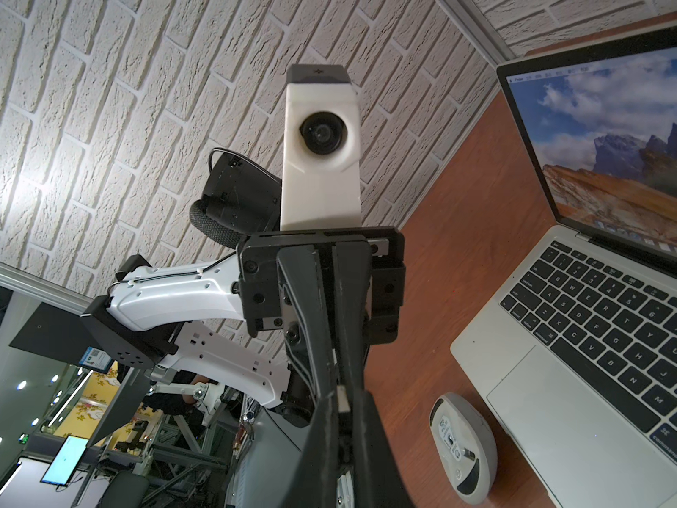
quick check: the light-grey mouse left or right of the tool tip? right
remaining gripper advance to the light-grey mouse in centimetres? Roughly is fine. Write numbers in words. thirteen centimetres
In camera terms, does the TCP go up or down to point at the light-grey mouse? down
